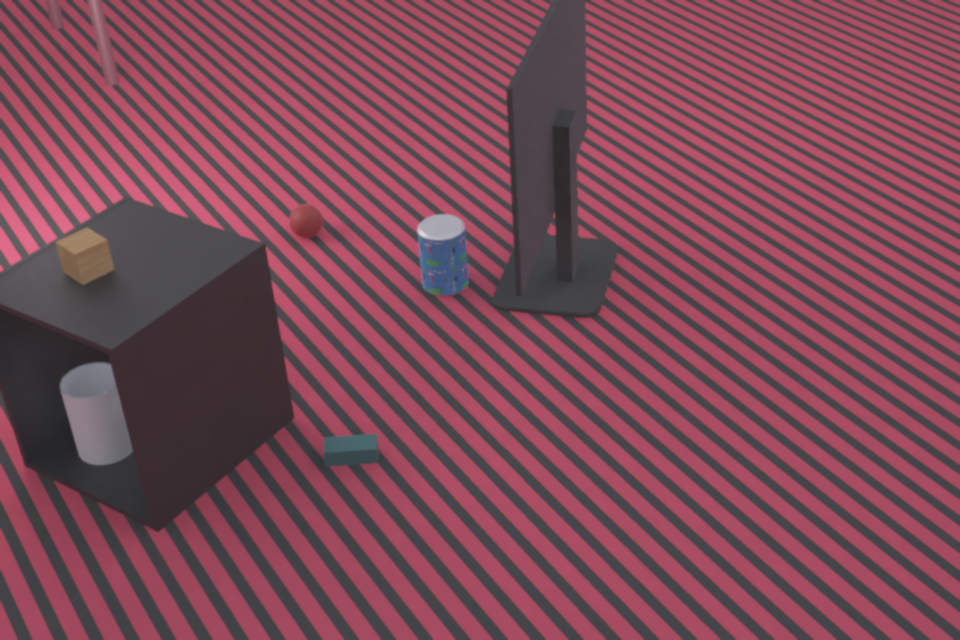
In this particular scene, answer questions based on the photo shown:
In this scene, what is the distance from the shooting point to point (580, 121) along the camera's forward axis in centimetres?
226.3

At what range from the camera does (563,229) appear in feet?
6.961

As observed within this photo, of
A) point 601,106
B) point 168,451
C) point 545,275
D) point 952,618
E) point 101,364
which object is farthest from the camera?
point 601,106

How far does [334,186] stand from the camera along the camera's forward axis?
2492 mm

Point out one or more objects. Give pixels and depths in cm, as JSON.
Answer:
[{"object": "mug", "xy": [96, 414], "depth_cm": 182.3}, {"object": "ball", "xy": [306, 221], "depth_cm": 231.2}]

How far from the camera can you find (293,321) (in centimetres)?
214.4

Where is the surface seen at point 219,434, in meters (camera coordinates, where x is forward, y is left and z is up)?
(1.816, 0.341, -0.150)

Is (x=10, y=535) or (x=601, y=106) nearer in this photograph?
(x=10, y=535)

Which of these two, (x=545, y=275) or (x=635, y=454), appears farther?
(x=545, y=275)

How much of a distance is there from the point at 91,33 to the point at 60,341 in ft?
4.855

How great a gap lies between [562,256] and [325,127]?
74.0cm

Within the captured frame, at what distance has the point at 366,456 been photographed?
1.848 m

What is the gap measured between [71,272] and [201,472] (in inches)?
12.05

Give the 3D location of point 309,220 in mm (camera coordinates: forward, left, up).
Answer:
(2313, 284, 166)

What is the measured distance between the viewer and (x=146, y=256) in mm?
1773

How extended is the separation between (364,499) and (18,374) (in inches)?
19.08

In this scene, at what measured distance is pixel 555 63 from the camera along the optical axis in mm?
2012

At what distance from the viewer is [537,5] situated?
3.136 metres
